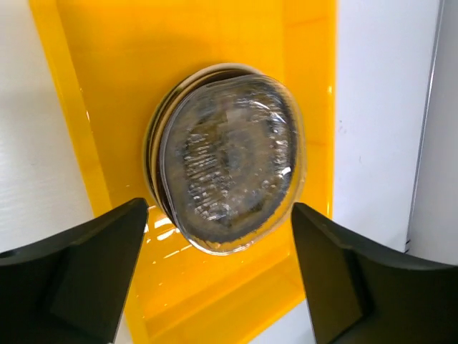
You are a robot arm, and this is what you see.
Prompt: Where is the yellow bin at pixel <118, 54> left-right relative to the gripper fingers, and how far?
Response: Around 8.0 cm to the left.

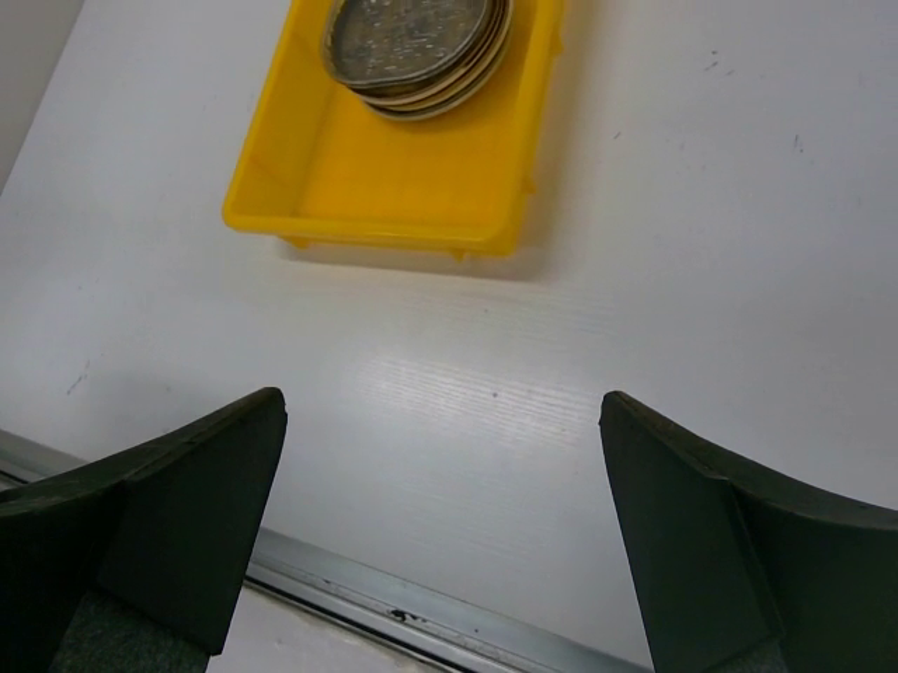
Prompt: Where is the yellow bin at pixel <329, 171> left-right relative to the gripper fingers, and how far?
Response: Around 11.6 cm to the left.

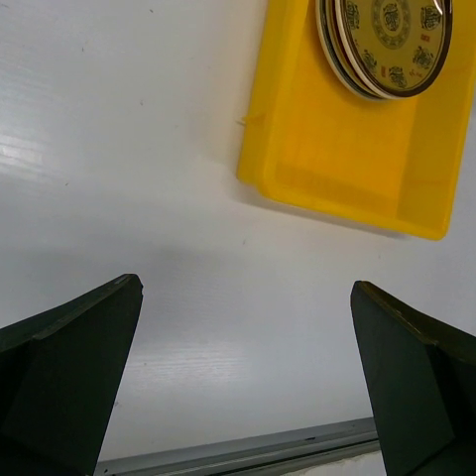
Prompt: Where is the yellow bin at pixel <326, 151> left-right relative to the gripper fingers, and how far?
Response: Around 7.0 cm to the right.

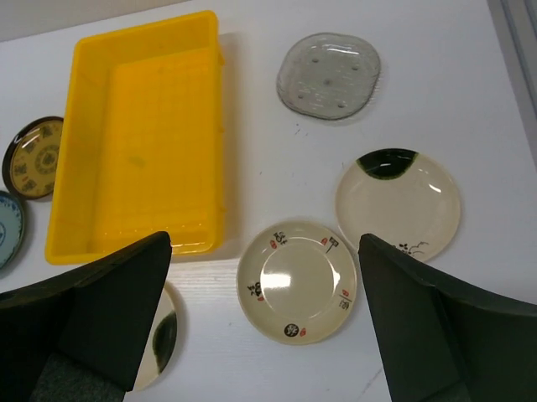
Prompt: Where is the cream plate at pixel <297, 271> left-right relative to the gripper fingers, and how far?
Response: Around 3.3 cm to the right.

